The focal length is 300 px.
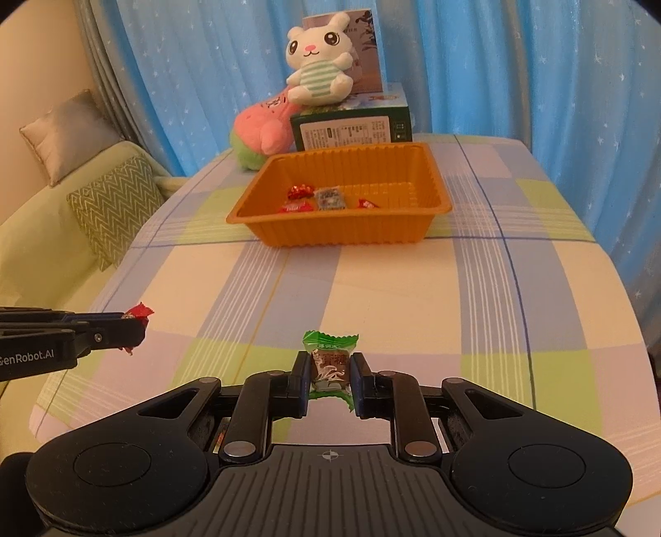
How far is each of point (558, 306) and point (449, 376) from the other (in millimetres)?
162

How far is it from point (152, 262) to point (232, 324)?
246 mm

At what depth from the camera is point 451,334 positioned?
29.2cm

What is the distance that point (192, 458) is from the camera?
51mm

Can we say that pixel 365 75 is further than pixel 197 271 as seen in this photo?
Yes

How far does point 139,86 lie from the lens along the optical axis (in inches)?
39.64

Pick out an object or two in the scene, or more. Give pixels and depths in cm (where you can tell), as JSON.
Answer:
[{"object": "orange tray", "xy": [343, 231], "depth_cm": 37.9}, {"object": "green box", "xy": [351, 128], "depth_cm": 47.4}, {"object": "green-and-brown wrapped candy", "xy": [331, 364], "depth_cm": 13.3}, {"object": "pink-and-green plush", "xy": [262, 132], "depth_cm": 55.4}, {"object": "red wrapper", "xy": [139, 312]}, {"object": "white plush rabbit", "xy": [320, 70], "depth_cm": 43.5}]

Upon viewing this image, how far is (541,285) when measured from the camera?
305 mm

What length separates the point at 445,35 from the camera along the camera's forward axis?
535 mm

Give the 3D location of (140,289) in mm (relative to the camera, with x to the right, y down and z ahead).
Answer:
(-303, 5, 432)

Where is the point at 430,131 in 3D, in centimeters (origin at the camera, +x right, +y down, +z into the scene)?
(25.7, -39.5, 69.0)

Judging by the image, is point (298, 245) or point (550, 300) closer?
point (550, 300)

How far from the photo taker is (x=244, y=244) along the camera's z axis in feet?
1.492

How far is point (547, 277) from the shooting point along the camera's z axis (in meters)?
0.310

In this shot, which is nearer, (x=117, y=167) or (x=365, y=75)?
(x=365, y=75)

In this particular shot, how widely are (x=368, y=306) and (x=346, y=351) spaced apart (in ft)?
0.656

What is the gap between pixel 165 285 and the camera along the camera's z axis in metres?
0.425

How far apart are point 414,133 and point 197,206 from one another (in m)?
0.528
